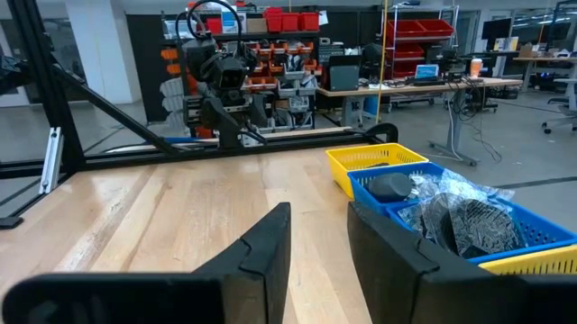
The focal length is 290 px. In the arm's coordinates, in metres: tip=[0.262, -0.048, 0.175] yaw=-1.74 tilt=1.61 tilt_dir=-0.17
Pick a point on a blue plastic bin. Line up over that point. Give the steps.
Blue plastic bin: at (547, 237)
Going straight down, the gripper lands: below the image
Error right in the image ≈ 0.258 m
Error up in the image ≈ 0.169 m
Image right, in the arm's axes = (cos(yaw), sin(yaw)) = (cos(-1.74), sin(-1.74)) = (-0.168, -0.986)
Image up, in the arm's axes = (-sin(yaw), cos(yaw)) = (0.986, -0.168)
Move = error right × image right + error up × image up = 0.258 × (-0.168, -0.986) + 0.169 × (0.986, -0.168) = (0.123, -0.283) m
Goal = tip + move = (0.262, -0.048) + (0.123, -0.283) = (0.385, -0.331) m
Distance to move = √(0.123² + (-0.283)²) = 0.309 m
Lined up before moving (within 0.02 m)? 0.309 ≥ 0.02, so no
